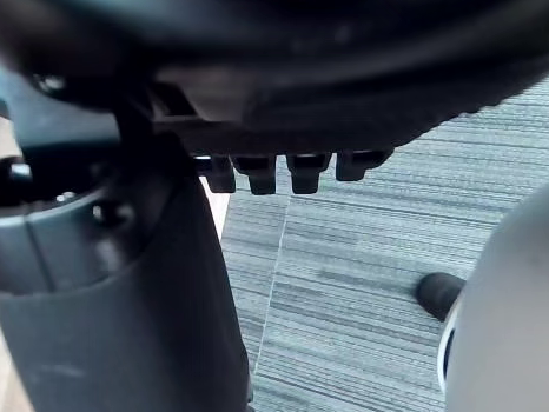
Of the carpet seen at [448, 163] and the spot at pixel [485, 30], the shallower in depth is the spot at pixel [485, 30].
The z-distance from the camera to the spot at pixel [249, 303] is 61.2 cm.
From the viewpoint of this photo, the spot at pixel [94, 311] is 4.7 cm away.
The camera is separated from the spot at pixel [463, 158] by 56.4 cm.
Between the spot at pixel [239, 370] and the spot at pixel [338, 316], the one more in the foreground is the spot at pixel [239, 370].
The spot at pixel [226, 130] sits 6.3 cm from the camera.
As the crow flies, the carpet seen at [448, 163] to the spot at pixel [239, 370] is 57.8 cm.
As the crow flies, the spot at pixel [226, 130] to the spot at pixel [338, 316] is 55.5 cm.
